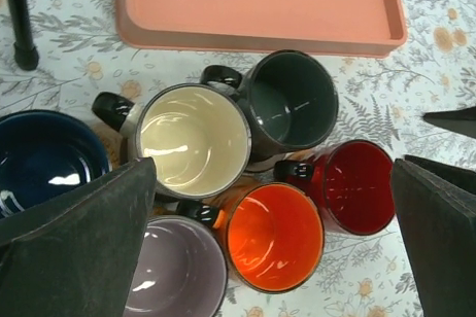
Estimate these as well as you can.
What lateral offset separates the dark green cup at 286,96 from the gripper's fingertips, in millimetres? Right by 10 millimetres.
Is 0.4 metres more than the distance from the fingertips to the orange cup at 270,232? Yes.
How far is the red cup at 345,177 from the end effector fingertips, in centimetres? Approx. 28.3 centimetres.
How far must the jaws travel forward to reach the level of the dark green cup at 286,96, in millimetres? Approx. 212 millimetres.
